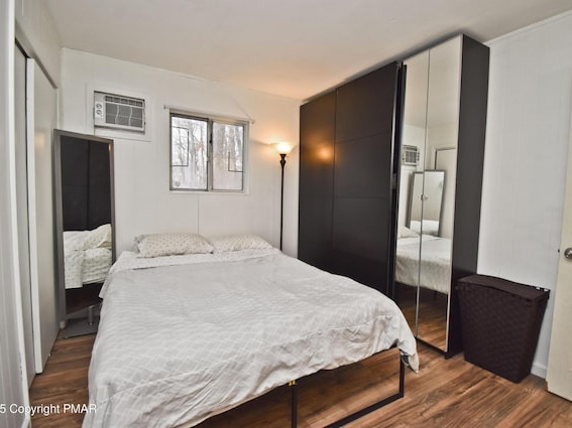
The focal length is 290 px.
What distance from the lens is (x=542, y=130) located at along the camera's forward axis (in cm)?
212

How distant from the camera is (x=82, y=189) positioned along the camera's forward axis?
8.93ft

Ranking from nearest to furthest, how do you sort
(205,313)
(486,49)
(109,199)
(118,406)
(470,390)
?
(118,406)
(205,313)
(470,390)
(486,49)
(109,199)

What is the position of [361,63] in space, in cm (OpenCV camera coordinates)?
(75, -149, 290)

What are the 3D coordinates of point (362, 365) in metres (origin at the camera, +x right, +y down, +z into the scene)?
(0.59, 1.17, 2.26)

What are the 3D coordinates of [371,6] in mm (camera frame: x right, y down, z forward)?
(587, -1419, 1996)

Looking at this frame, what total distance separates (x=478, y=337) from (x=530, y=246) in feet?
2.64

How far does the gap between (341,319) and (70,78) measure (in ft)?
10.6

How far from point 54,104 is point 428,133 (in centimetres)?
324

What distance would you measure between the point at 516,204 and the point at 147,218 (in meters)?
3.43

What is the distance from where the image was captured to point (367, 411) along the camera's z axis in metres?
1.75

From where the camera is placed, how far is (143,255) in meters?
2.79

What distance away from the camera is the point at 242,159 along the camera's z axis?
152 inches

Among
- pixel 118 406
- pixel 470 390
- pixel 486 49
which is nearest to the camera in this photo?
pixel 118 406

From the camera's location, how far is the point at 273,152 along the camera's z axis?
156 inches

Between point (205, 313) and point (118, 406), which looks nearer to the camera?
point (118, 406)

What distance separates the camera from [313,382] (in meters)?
2.04

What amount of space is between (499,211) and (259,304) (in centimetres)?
208

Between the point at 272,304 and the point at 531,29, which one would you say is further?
the point at 531,29

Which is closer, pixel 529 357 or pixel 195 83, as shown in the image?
pixel 529 357

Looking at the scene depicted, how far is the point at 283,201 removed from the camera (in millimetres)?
4095

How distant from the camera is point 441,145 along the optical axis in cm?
236

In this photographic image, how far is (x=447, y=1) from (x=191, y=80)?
8.48 feet
